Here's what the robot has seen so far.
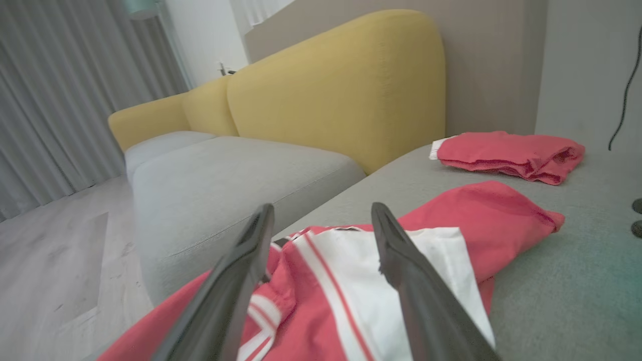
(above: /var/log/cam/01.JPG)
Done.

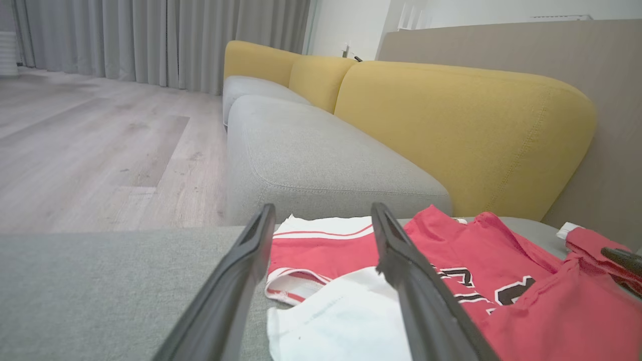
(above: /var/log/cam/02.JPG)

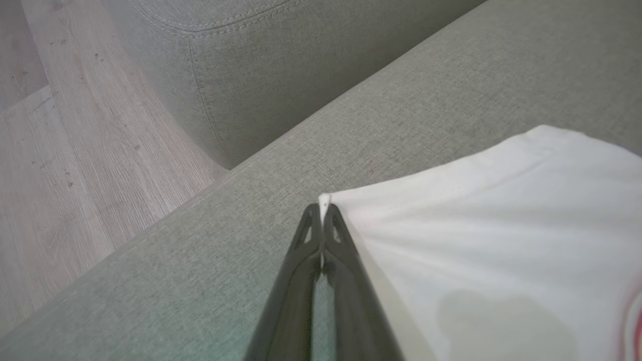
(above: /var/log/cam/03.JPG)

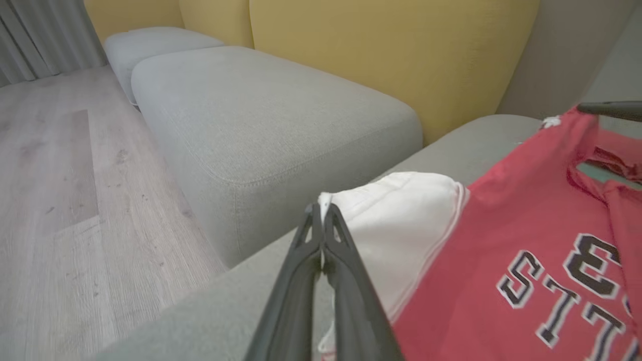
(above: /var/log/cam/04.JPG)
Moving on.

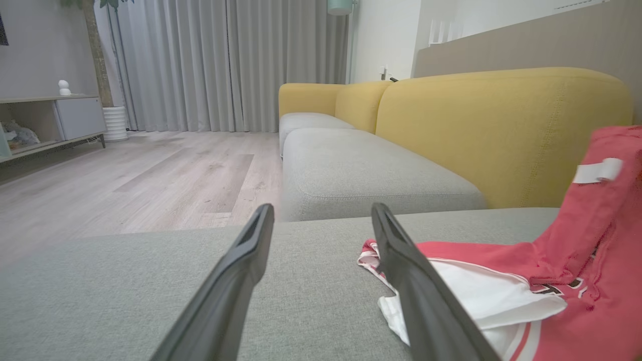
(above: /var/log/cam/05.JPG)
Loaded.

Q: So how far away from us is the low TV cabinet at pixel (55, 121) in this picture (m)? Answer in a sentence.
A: That's 1.76m.
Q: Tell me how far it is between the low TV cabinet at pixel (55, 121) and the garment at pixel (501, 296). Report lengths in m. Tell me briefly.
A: Looks like 2.74m.
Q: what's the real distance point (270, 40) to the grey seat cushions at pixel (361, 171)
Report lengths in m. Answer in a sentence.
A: The distance is about 3.18m.
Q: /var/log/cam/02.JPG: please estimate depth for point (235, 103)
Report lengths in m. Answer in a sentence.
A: Point (235, 103) sits about 1.22m away.
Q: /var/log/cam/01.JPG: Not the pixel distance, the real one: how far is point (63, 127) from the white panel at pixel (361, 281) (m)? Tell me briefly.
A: About 3.57m.
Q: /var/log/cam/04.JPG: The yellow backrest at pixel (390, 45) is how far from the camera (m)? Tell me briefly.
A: 0.67m or so.
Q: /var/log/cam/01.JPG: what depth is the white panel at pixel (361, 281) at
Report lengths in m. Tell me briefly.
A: Roughly 0.17m.
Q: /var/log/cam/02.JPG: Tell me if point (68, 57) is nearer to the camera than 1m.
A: no
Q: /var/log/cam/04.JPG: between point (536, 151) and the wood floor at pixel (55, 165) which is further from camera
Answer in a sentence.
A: It's the wood floor at pixel (55, 165).
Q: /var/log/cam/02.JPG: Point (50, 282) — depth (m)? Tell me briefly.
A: Around 0.16m.
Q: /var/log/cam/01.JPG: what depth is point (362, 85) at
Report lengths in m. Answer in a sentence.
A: It's roughly 0.62m from the lens.
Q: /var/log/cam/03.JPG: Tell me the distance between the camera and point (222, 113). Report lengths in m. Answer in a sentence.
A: It's about 0.27m away.
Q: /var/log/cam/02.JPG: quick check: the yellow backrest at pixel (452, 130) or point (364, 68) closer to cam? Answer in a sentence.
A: It looks like the yellow backrest at pixel (452, 130) is nearer.
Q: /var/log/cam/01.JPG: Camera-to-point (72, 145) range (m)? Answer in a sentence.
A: I'd say 2.47m.
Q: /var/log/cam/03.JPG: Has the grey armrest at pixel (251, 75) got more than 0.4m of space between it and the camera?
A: no
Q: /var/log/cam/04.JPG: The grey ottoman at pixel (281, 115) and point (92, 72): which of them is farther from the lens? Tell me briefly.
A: Point (92, 72).
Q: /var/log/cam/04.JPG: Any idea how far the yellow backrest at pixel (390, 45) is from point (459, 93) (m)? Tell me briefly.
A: 0.23m or so.
